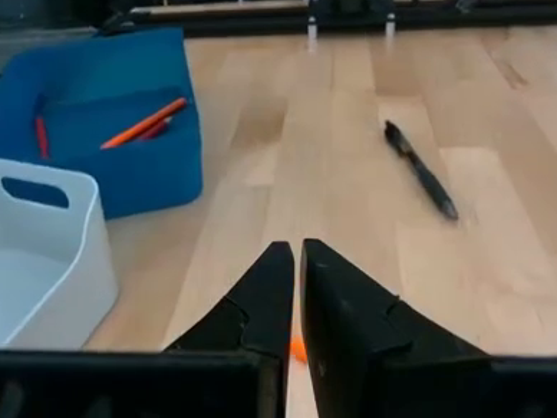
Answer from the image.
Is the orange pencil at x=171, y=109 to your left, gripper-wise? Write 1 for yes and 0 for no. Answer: 1
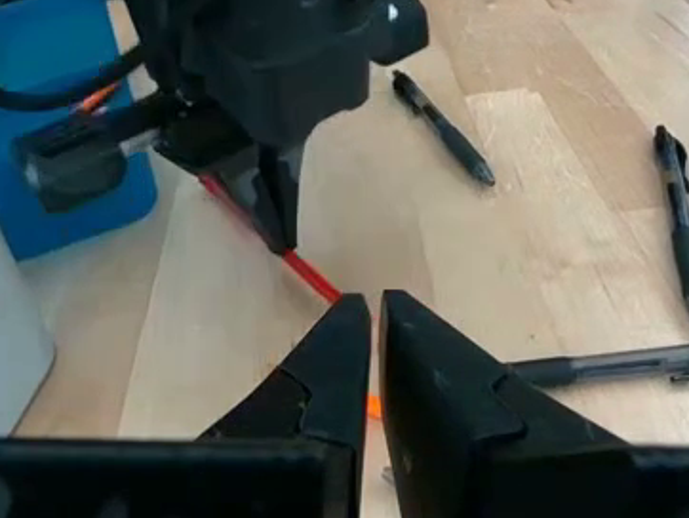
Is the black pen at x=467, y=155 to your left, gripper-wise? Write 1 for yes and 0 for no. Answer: 0
